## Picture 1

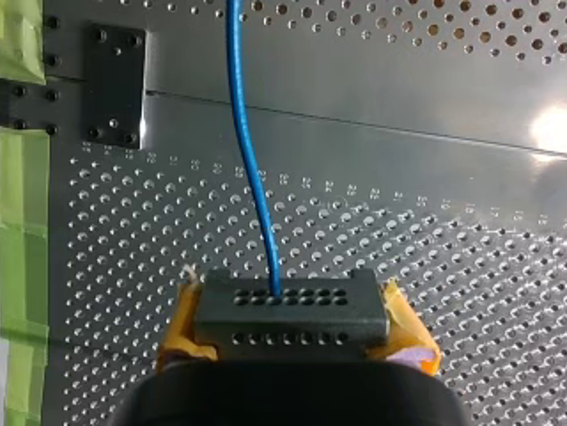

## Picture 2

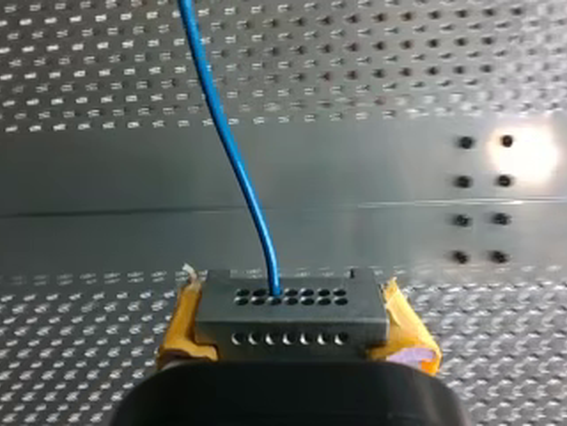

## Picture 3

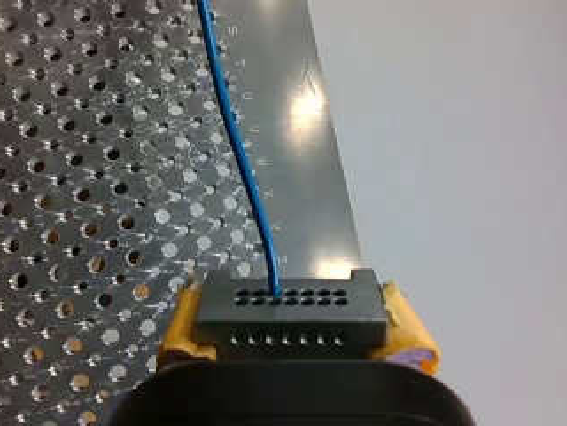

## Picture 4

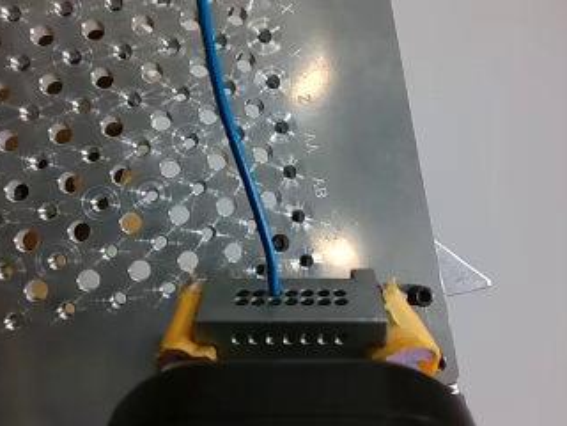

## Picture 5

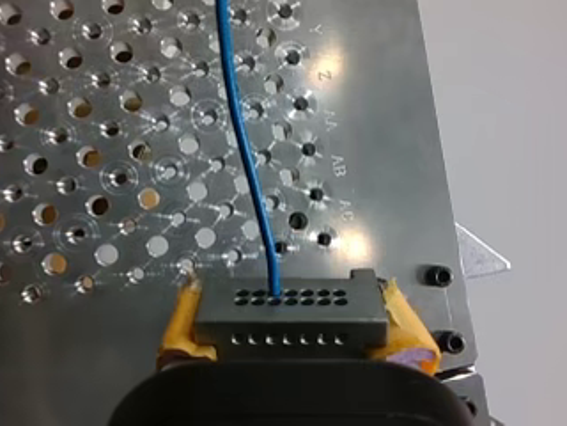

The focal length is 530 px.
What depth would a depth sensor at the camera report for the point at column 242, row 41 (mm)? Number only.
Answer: 230
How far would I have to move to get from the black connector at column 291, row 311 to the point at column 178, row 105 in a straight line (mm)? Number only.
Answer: 137
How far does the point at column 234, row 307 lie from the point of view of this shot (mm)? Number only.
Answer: 115
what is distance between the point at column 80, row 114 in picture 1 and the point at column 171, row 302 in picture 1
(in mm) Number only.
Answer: 189
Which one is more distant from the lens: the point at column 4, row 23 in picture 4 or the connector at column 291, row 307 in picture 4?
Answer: point at column 4, row 23 in picture 4
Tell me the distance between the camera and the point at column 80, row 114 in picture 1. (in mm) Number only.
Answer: 472
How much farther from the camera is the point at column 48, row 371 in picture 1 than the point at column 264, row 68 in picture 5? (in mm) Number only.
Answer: 312
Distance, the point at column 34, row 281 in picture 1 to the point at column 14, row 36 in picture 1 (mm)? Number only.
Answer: 225
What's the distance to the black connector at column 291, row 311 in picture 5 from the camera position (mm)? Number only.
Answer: 114
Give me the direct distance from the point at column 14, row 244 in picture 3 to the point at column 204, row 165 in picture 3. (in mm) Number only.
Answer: 111
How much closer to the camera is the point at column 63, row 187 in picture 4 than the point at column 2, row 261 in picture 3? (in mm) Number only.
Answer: 69
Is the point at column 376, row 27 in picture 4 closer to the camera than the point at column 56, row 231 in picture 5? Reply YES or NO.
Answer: NO
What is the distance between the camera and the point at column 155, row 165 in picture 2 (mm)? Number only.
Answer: 429
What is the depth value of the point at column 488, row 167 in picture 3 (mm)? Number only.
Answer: 365
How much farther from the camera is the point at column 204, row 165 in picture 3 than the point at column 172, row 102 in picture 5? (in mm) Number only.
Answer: 86
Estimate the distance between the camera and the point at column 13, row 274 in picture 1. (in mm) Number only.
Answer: 520
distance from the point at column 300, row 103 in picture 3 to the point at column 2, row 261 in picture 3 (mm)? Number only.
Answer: 189
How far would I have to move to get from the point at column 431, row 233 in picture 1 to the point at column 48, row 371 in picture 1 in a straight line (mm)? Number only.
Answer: 404
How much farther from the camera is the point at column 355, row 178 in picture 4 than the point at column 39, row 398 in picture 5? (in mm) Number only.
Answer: 33
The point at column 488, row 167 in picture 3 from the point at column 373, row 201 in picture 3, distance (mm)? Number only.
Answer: 87
